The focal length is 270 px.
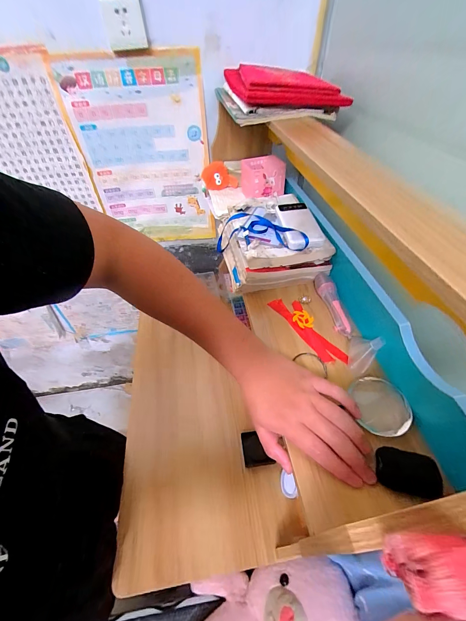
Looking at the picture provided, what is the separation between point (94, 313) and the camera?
112.4cm

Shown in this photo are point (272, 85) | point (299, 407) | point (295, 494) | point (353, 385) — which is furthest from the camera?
point (295, 494)

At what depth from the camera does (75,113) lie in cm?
65.7

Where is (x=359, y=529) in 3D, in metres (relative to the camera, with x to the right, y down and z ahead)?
(0.086, 0.150, 0.183)

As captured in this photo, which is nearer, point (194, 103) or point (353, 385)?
point (353, 385)

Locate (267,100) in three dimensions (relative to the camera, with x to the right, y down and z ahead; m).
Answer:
(0.065, -0.396, 0.504)

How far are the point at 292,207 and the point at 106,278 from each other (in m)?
0.40

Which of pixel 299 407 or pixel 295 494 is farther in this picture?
pixel 295 494

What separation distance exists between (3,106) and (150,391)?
0.90 m

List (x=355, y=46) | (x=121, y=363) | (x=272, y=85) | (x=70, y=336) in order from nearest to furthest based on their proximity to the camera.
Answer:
(x=272, y=85) → (x=355, y=46) → (x=70, y=336) → (x=121, y=363)

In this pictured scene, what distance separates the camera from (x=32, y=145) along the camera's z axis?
0.69 metres

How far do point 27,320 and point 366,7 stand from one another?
1461mm

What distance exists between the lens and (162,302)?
373 mm

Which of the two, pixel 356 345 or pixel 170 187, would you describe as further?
pixel 170 187

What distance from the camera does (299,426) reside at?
32.4cm

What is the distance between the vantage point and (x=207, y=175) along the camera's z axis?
2.321ft

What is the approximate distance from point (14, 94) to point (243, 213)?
0.60 meters

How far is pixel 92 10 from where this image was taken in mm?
615

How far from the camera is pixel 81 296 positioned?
105.5cm

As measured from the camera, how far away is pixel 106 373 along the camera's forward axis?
144.7cm

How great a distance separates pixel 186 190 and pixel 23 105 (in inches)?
16.61

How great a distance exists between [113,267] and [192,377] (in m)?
0.65

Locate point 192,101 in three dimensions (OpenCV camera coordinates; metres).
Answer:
(-0.106, -0.547, 0.700)
